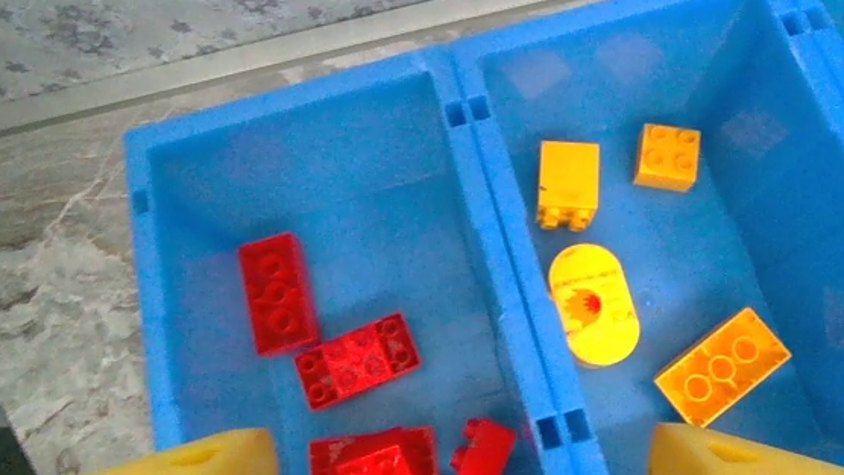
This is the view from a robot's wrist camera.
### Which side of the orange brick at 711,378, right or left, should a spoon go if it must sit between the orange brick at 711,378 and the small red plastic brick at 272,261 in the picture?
left

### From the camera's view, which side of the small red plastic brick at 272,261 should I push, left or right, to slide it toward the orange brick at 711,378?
left

